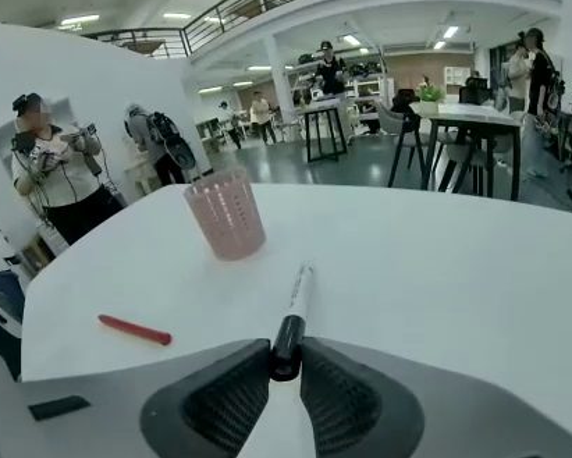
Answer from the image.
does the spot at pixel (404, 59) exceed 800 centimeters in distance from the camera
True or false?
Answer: false
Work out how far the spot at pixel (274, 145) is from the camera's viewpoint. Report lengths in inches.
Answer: about 180.9 inches
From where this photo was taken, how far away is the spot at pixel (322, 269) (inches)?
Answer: about 9.5 inches
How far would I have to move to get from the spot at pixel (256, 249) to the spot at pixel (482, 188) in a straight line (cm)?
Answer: about 211.2 centimeters
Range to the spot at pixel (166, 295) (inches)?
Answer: about 10.1 inches
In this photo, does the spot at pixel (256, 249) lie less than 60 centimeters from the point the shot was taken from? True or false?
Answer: true
